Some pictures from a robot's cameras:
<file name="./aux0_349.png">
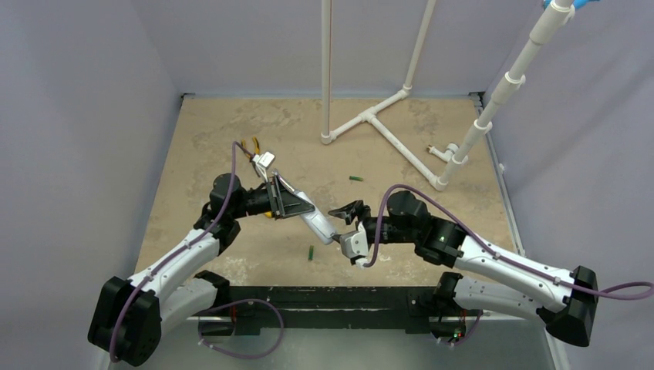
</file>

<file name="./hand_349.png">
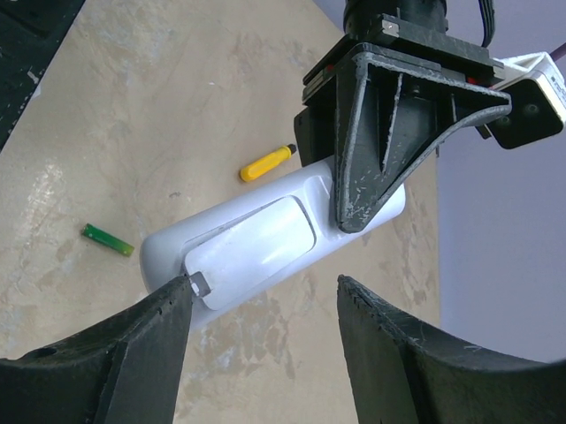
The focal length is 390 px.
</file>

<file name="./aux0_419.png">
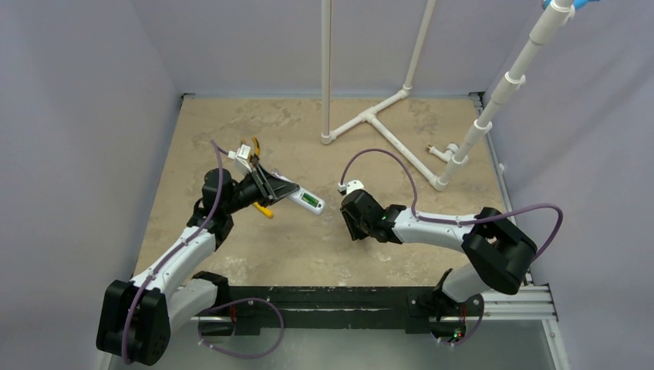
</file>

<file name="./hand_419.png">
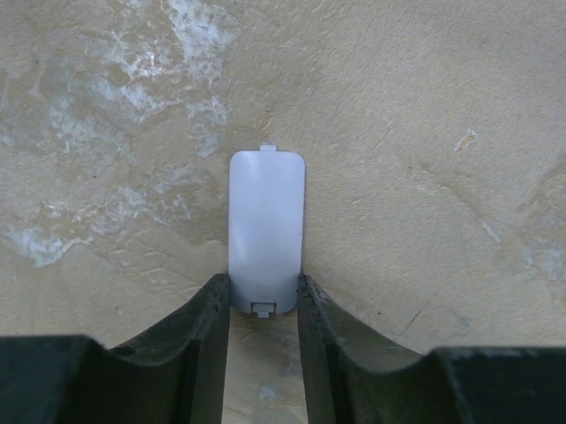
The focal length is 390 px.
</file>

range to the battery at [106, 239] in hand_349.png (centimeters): 30.7
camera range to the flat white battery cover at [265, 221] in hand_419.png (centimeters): 14.3
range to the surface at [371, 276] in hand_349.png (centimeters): 58.4
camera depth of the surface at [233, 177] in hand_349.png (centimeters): 42.9
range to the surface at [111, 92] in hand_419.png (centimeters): 13.6
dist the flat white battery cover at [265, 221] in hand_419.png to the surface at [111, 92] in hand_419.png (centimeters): 7.3
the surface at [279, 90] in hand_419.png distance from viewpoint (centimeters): 13.8
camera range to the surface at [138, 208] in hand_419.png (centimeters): 14.5
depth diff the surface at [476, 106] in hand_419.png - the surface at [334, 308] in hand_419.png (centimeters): 3.6
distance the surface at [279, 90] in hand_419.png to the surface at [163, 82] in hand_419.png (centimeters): 4.2
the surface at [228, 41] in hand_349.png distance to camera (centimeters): 47.1
